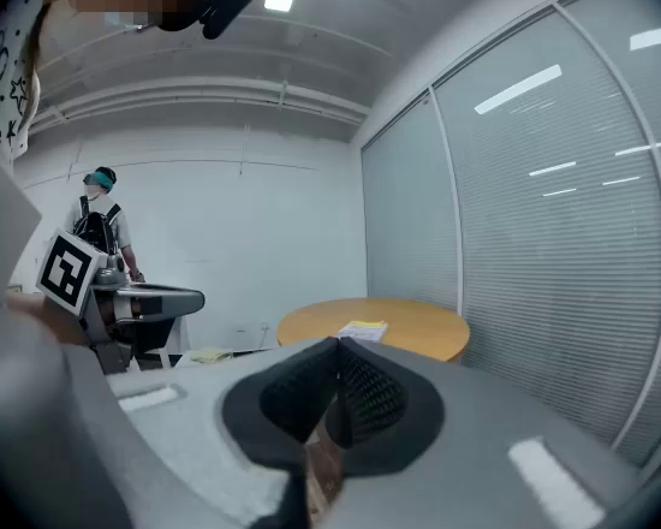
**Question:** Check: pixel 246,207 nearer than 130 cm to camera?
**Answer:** no

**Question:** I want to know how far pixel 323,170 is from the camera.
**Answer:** The camera is 209.1 cm from pixel 323,170.

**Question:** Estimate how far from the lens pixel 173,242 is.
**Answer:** I'd estimate 160.4 cm.

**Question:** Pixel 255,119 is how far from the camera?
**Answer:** About 182.6 cm from the camera.

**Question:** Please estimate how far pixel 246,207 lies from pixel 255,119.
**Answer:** approx 121.3 cm

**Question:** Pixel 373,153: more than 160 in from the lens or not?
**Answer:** no

